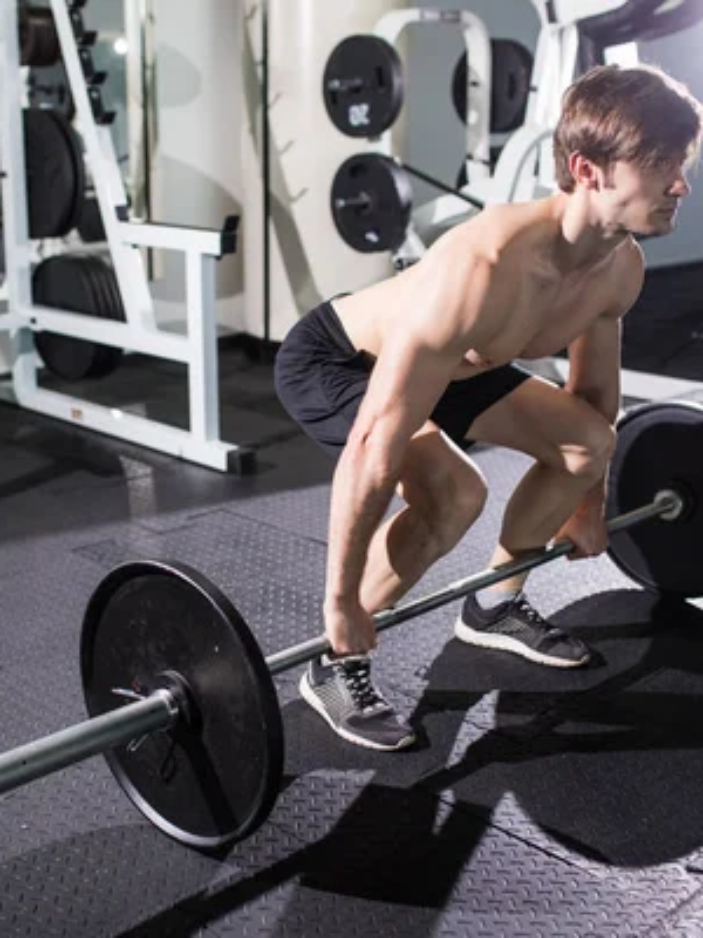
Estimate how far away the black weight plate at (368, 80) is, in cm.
416.0
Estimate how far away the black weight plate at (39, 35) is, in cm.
438.5
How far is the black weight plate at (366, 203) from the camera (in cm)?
425.4
